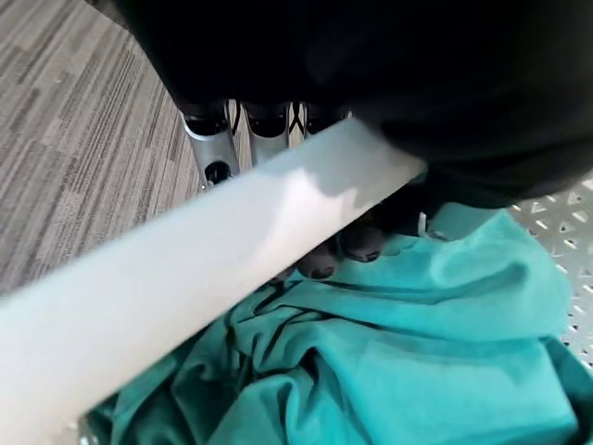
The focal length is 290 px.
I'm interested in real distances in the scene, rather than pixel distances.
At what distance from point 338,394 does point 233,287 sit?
7.4 cm

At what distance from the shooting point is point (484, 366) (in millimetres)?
123

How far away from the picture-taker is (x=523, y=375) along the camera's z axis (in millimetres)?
123

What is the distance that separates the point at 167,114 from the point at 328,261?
945mm

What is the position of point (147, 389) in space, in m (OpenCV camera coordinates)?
(-0.061, 0.060, 0.114)

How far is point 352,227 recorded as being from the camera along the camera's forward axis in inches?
4.00

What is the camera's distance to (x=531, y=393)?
121 mm

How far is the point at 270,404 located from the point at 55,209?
686 millimetres

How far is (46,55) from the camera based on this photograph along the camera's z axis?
68.3 cm

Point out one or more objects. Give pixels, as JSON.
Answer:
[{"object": "teal cloth", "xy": [417, 352]}]

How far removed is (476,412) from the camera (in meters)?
0.118

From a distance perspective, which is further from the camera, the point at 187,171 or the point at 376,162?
the point at 187,171

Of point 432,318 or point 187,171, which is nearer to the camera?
point 432,318

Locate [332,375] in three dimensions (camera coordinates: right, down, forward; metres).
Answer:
(0.012, 0.055, 0.117)

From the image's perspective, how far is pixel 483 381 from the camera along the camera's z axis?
12.1 centimetres

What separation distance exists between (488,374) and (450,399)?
0.021 m

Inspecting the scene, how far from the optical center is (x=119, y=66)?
810 mm

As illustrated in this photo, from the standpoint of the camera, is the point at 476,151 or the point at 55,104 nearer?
the point at 476,151
